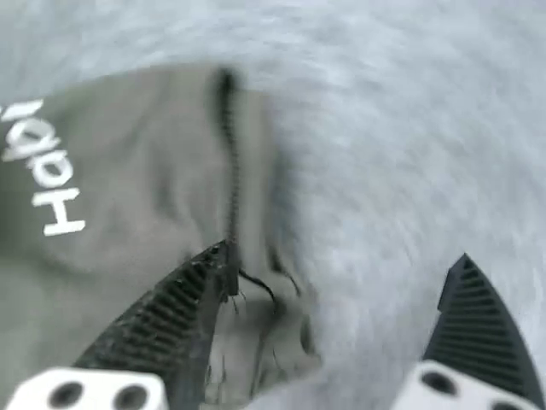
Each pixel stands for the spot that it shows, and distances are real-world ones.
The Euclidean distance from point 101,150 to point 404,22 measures 136 mm.
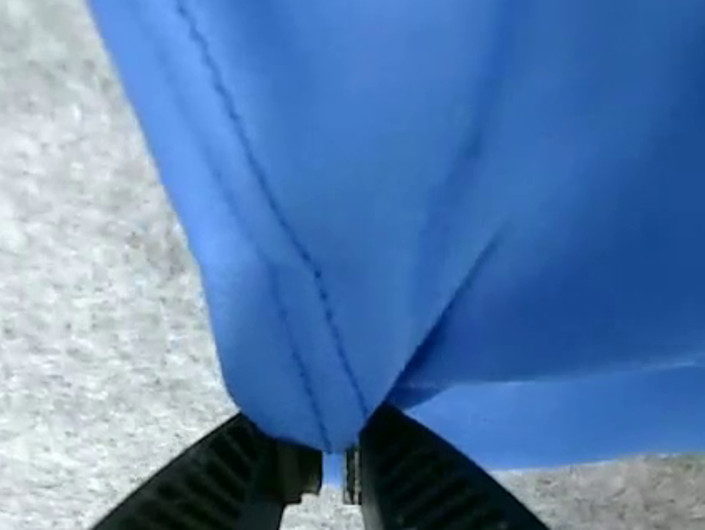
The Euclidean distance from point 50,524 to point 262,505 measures 106 mm.
